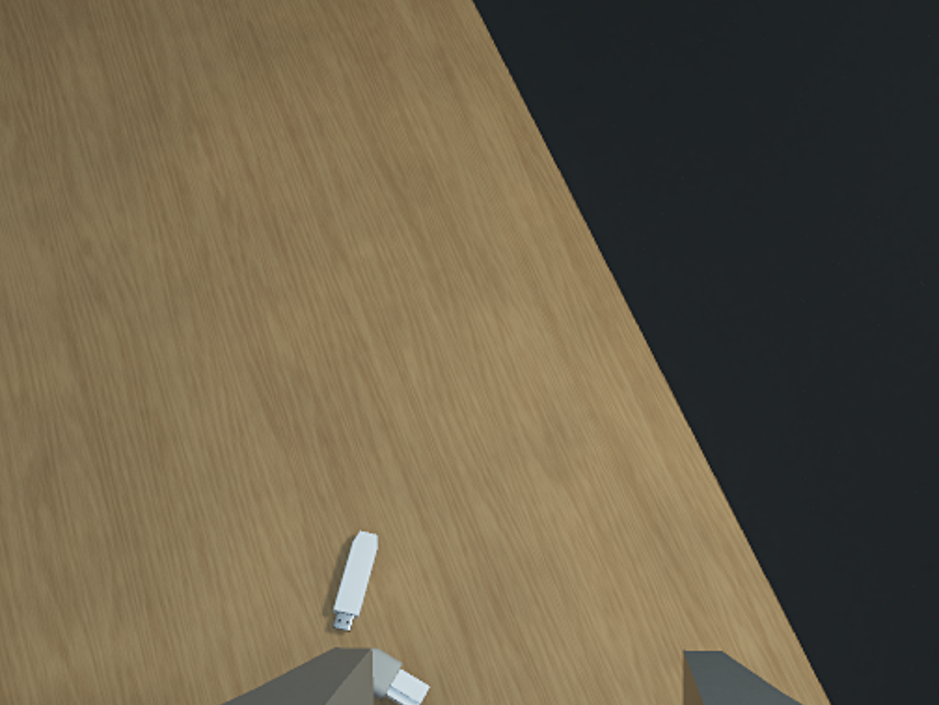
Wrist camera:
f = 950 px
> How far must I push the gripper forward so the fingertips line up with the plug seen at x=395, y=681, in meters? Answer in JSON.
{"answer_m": 0.231}
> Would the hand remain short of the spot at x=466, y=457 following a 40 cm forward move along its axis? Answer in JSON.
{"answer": false}
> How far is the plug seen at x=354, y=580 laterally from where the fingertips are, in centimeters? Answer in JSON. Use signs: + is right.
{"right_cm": -9.3}
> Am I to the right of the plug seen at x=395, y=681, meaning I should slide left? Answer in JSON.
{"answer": true}
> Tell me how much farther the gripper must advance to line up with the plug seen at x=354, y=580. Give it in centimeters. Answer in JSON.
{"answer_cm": 25.4}
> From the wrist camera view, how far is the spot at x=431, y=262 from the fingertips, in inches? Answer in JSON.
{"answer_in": 15.0}
